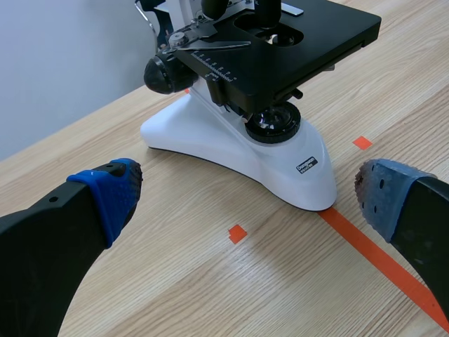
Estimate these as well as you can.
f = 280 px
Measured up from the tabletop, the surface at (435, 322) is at 0 centimeters.
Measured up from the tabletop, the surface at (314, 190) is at 4 centimeters.
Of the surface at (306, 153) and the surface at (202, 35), the surface at (202, 35) is higher.
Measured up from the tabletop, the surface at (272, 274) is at 0 centimeters.
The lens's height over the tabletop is 31 centimeters.
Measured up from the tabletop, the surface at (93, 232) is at 23 centimeters.
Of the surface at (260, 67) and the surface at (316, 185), the surface at (260, 67) is higher.
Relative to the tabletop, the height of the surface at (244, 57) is 19 centimeters.
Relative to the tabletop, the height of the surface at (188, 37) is 19 centimeters.
